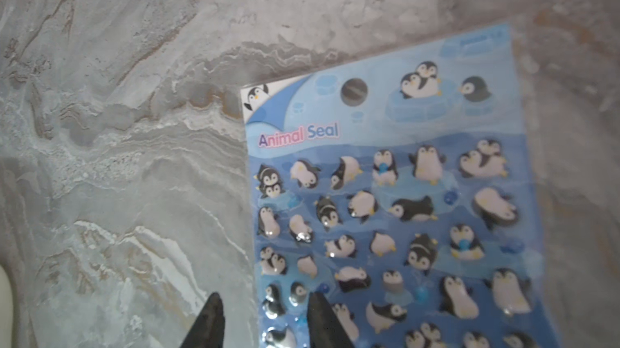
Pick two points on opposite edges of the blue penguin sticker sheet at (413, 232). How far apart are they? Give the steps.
Real size ≈ 9.9 cm
Edges: (254, 260), (537, 212)
Apparent size = √((537 − 254)² + (260 − 212)²) = 287 px
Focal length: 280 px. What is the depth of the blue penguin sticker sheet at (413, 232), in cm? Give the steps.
Depth = focal length × real size ÷ apparent size = 280 × 9.9 ÷ 287 = 9.7 cm
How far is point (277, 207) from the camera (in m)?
0.119
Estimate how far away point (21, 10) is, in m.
0.253
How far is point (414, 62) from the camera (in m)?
0.100
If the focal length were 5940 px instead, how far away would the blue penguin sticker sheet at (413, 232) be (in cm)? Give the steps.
Depth = focal length × real size ÷ apparent size = 5940 × 9.9 ÷ 287 = 204.9 cm
